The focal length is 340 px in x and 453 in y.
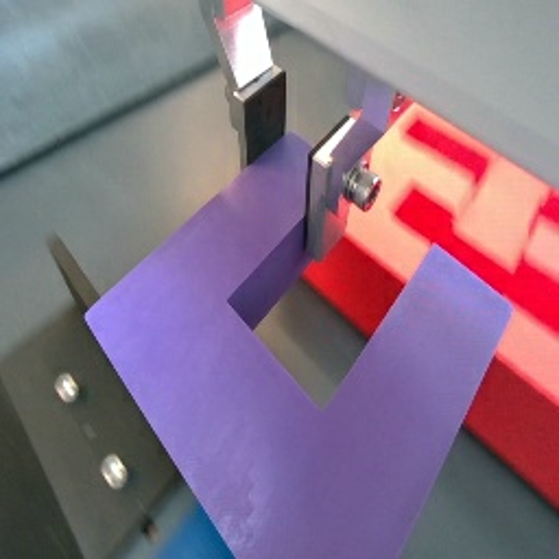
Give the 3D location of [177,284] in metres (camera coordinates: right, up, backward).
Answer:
(-0.034, -0.002, -0.123)

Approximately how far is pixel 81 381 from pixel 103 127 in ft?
0.72

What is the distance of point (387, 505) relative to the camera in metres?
0.09

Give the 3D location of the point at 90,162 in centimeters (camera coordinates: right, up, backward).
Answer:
(-16.8, 8.0, -31.1)

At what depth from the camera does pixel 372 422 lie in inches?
3.99

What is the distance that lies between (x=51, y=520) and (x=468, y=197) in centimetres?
27.6

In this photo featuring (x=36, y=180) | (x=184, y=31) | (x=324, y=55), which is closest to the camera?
(x=36, y=180)

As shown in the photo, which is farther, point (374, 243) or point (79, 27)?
point (79, 27)

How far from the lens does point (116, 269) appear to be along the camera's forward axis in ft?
0.82

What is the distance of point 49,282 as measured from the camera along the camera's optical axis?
0.24 meters

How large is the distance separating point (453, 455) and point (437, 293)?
0.11 metres

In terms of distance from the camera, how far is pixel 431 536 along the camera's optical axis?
172mm

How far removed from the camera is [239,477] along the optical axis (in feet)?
0.31

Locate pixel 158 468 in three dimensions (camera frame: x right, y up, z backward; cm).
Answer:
(-6.0, -7.4, -17.7)

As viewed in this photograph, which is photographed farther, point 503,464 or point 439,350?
point 503,464

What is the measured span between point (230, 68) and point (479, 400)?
6.95 inches

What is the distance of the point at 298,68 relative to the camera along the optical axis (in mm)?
419

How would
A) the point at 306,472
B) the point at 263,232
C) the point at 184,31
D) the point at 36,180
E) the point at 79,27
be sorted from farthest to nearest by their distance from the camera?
the point at 184,31 → the point at 79,27 → the point at 36,180 → the point at 263,232 → the point at 306,472

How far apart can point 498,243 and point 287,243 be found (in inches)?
6.35

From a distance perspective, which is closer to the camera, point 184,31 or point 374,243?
point 374,243

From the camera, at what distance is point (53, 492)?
0.554 ft

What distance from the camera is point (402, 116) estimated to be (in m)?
0.27

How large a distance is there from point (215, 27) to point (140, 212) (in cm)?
18.4
